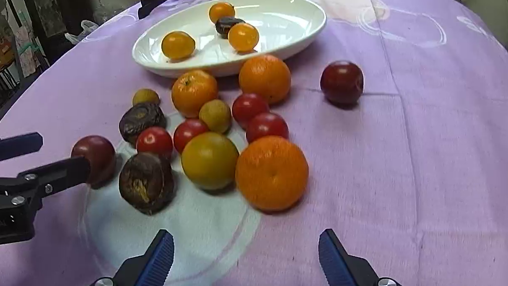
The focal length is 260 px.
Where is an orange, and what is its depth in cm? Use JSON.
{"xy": [272, 170], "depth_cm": 14.4}
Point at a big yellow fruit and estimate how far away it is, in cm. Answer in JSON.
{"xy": [209, 156], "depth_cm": 16.0}
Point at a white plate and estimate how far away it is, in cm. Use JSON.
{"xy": [288, 22], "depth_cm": 32.2}
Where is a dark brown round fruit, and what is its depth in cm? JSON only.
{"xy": [146, 175], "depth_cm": 16.4}
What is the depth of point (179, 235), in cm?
16.1
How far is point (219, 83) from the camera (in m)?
0.26
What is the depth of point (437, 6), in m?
0.34
